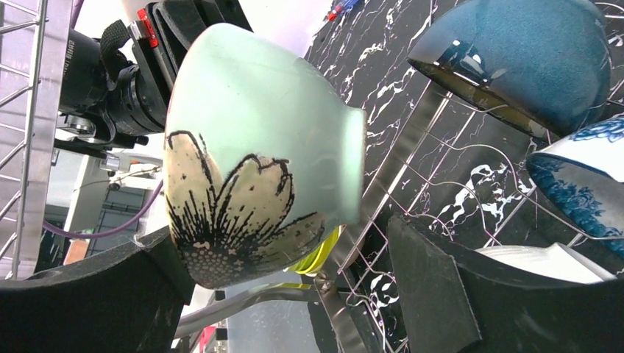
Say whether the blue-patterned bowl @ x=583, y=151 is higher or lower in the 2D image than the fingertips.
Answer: higher
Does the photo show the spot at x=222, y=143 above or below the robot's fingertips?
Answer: above
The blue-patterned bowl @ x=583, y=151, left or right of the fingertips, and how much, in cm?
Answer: right 11.4
